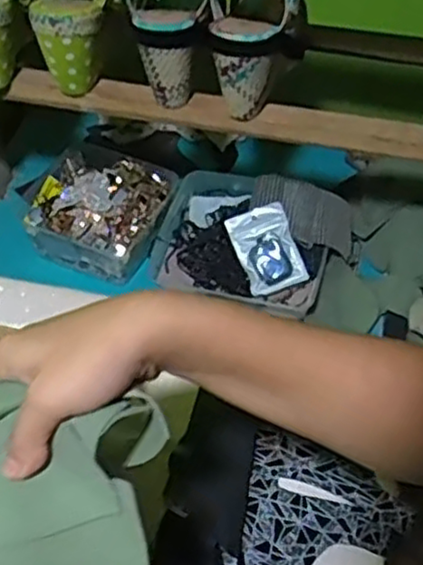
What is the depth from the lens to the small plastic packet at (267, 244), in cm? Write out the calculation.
Opposite edges: (251, 209), (282, 291)
Actual size across the line of sight ≈ 10.2 cm
Size in pixels = √((282 − 251)² + (291 − 209)²) = 88 px
Focal length ≈ 710 px
Distance = focal length × actual size / size in pixels = 710 × 10.2 / 88 = 82.3 cm
